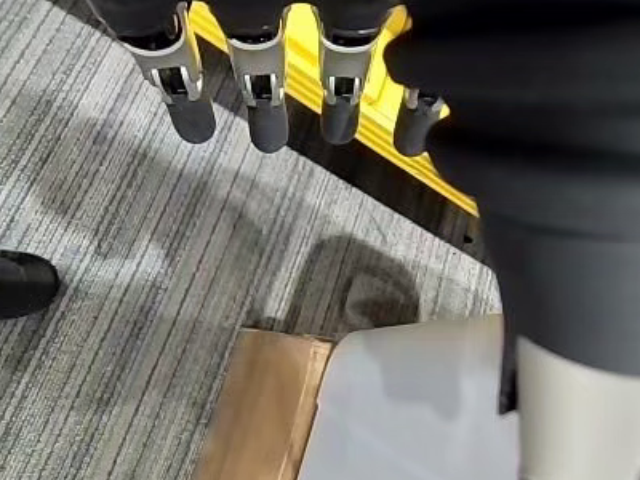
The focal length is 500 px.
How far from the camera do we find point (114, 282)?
50.8 cm

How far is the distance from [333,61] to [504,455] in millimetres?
190

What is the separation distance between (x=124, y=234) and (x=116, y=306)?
7.6 cm

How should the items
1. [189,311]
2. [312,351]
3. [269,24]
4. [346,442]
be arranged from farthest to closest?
[189,311] > [312,351] > [346,442] > [269,24]

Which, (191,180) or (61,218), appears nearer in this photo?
(61,218)

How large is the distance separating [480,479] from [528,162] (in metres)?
0.225

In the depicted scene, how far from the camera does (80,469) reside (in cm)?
47.5

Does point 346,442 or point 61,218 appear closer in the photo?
point 346,442

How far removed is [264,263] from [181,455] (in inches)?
8.95

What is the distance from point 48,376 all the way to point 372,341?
0.326 meters

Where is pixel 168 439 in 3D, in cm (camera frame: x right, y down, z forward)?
(-15.9, 21.0, 51.4)

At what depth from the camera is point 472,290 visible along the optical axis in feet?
2.564

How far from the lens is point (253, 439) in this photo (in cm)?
43.3

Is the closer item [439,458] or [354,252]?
[439,458]

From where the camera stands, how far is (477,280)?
78.9 centimetres

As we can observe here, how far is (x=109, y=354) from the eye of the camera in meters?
0.498

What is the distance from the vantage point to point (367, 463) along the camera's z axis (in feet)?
1.019

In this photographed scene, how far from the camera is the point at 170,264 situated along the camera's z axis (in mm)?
537

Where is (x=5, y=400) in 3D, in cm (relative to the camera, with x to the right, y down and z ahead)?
(-29.6, 15.2, 45.6)

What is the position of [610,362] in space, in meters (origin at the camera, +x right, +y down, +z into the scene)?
(0.036, 0.015, 0.063)

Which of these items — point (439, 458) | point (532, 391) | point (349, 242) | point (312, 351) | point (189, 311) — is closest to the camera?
point (532, 391)

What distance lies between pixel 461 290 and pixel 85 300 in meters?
0.528

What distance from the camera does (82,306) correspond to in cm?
49.2
